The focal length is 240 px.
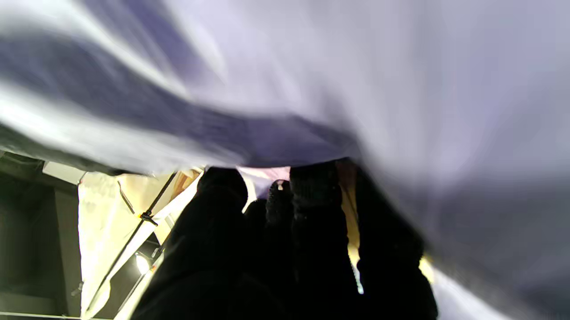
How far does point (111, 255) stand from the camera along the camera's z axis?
1.362m

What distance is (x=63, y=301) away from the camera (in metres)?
2.969

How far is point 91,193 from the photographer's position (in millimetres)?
1912

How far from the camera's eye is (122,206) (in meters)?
1.548

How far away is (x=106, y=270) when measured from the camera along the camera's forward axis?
1.321 metres
